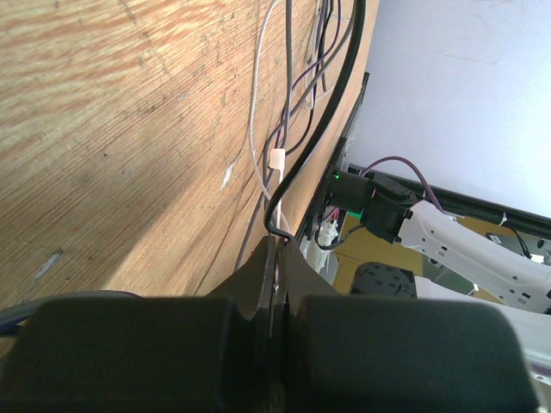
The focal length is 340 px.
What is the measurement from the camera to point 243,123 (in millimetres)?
185

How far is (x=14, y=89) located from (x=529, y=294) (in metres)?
0.501

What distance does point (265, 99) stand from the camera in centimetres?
20.5

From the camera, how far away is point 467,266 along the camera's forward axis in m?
0.441

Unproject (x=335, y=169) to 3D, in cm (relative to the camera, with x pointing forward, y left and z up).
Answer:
(56.9, -10.0, 6.4)

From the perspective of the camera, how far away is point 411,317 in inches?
1.31

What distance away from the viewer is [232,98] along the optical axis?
0.532 ft

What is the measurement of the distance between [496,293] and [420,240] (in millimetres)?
112

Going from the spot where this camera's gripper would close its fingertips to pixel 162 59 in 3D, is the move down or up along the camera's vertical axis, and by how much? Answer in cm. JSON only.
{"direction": "up", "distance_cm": 6.5}

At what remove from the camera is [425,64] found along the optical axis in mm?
663

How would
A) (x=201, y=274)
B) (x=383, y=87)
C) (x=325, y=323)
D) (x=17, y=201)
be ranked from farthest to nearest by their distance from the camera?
(x=383, y=87)
(x=201, y=274)
(x=17, y=201)
(x=325, y=323)

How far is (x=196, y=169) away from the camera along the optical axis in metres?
0.151

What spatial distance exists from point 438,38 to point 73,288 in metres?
0.726

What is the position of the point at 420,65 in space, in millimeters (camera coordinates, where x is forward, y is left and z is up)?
(669, -290, 284)

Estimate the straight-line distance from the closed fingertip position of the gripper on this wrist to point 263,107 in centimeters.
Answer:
9.7

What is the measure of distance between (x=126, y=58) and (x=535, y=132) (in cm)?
80.8

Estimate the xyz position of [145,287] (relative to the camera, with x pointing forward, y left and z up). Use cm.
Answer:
(13.9, 5.4, -3.3)

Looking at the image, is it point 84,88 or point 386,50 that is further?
point 386,50

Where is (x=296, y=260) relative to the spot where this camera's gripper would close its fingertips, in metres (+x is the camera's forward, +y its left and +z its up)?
(-0.039, -0.013, 0.001)

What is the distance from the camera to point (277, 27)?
18.9 centimetres

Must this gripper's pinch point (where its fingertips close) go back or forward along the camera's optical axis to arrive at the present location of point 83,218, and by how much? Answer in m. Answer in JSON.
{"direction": "back", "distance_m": 0.053}

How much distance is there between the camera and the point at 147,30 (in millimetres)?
98

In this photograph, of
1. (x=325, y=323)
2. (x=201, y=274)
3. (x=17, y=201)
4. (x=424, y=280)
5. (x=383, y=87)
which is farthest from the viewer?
(x=383, y=87)

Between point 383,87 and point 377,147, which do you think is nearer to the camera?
point 383,87

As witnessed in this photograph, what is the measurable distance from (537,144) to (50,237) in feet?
2.770

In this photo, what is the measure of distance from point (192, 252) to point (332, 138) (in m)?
0.406

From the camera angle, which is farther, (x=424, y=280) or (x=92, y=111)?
(x=424, y=280)
